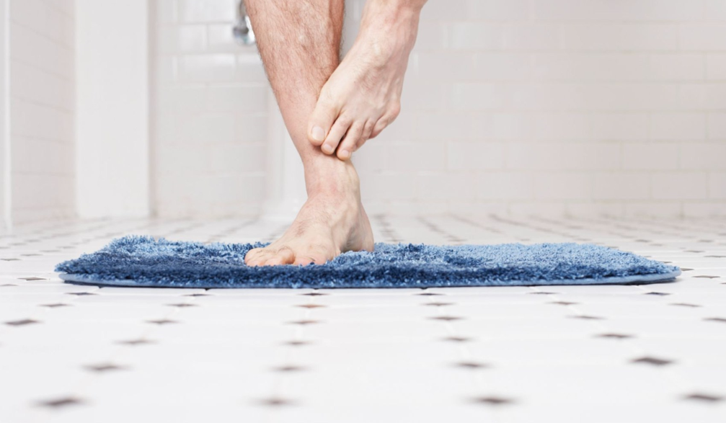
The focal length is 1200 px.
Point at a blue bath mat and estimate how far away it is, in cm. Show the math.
Position in the image: (365, 266)
Edges: (60, 266), (678, 271)
Size in the image = √((678 - 60)² + (271 - 266)²) = 618 px
Real size ≈ 78.0 cm
Depth = focal length × real size / size in the image = 1200 × 78.0 / 618 = 151.5 cm
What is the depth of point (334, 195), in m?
1.649
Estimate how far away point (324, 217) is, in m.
1.619
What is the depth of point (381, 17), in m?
1.659
